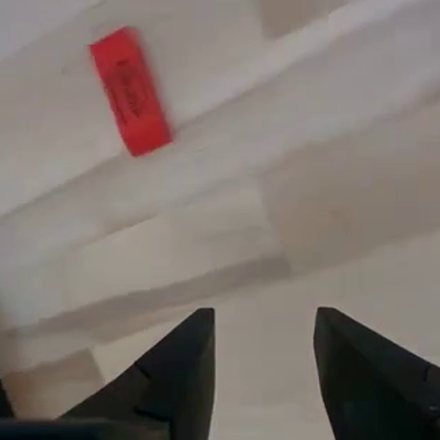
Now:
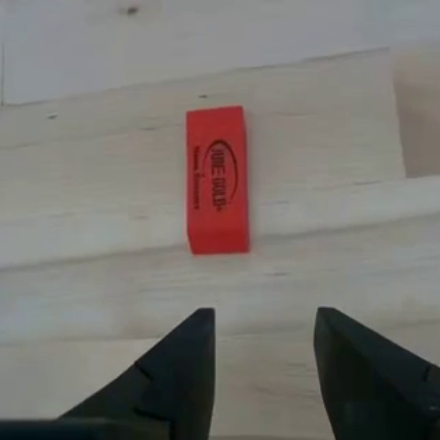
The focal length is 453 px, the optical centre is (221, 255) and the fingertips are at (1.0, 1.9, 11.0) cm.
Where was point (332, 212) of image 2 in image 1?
[222, 89]
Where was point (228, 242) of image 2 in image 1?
[155, 139]
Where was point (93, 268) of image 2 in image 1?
[69, 191]
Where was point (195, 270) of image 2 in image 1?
[140, 168]
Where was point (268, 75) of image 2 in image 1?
out of view
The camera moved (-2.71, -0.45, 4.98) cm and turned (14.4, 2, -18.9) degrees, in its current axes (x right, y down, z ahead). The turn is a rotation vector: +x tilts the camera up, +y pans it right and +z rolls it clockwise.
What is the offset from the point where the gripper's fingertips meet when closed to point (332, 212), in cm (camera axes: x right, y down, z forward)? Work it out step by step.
Same point in image 1: (222, 89)
Lens distortion: small
Without the rotation = (222, 89) rotated by (-14.4, -2, 18.9) degrees = (239, 214)
Shift in x = 239 - 332 = -93 px
Pixels from centre = 239 - 221 = 18 px
Depth = (focal length * move right - pixels from centre * move ahead) / shift = (453 * (-2.71) - 18 * 4.98) / (-93) = (-1227.63 - 89.64) / (-93) = -1317.27 / (-93) = 14.2 cm
Right of the camera = (x - centre x) * depth / focal length = (332 - 221) * 14.2 / 453 = 3.5 cm
Down from the camera = (y - centre y) * depth / focal length = (212 - 255) * 14.2 / 453 = -1.3 cm
Offset = (right, down, depth) - fingertips = (3.5, -1.3, 14.2) - (1.0, 1.9, 11.0) = (2.5, -3.2, 3.2) cm
Between the fingers? no
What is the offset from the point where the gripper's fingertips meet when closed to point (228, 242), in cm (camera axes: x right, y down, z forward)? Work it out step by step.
Same point in image 1: (155, 139)
Lens distortion: small
Without the rotation = (155, 139) rotated by (-14.4, -2, 18.9) degrees = (163, 236)
Shift in x = 163 - 228 = -65 px
Pixels from centre = 163 - 221 = -58 px
Depth = (focal length * move right - pixels from centre * move ahead) / shift = (453 * (-2.71) - (-58) * 4.98) / (-65) = (-1227.63 - (-288.84)) / (-65) = -938.79 / (-65) = 14.4 cm
Right of the camera = (x - centre x) * depth / focal length = (228 - 221) * 14.4 / 453 = 0.2 cm
Down from the camera = (y - centre y) * depth / focal length = (242 - 255) * 14.4 / 453 = -0.4 cm
Offset = (right, down, depth) - fingertips = (0.2, -0.4, 14.4) - (1.0, 1.9, 11.0) = (-0.8, -2.3, 3.4) cm
Between the fingers? no
